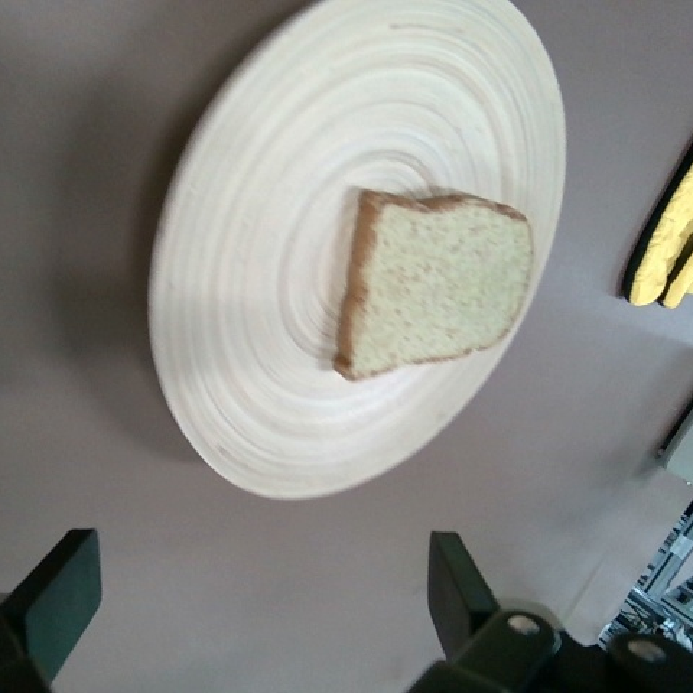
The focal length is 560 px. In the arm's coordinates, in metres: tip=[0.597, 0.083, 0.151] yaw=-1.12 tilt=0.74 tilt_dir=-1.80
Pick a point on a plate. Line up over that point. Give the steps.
Plate: pixel (412, 97)
Spot straight below the gripper: (86, 346)
Gap right in the image ~ 0.192 m
Gap up in the image ~ 0.104 m
Image right, in the arm's axes = (cos(yaw), sin(yaw)) = (cos(-1.12), sin(-1.12)) = (0.436, -0.900)
Image up, in the arm's axes = (-sin(yaw), cos(yaw)) = (0.900, 0.436)
Move = gap right * image right + gap up * image up = 0.192 * (0.436, -0.900) + 0.104 * (0.900, 0.436) = (0.177, -0.127) m
Target = tip + move = (0.597, 0.083) + (0.177, -0.127) = (0.774, -0.044) m
Distance to move = sqrt(0.177**2 + (-0.127)**2) = 0.218 m
Already lined up (within 0.02 m)? 0.218 >= 0.02, so no
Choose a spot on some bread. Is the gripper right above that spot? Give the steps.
Bread: pixel (441, 266)
Spot straight below the gripper: (86, 346)
Gap right in the image ~ 0.218 m
Gap up in the image ~ 0.002 m
Image right, in the arm's axes = (cos(yaw), sin(yaw)) = (cos(-1.12), sin(-1.12)) = (0.436, -0.900)
Image up, in the arm's axes = (-sin(yaw), cos(yaw)) = (0.900, 0.436)
Move = gap right * image right + gap up * image up = 0.218 * (0.436, -0.900) + 0.002 * (0.900, 0.436) = (0.097, -0.195) m
Target = tip + move = (0.597, 0.083) + (0.097, -0.195) = (0.694, -0.112) m
Distance to move = sqrt(0.097**2 + (-0.195)**2) = 0.218 m
Lined up (within 0.02 m)? 0.218 >= 0.02, so no
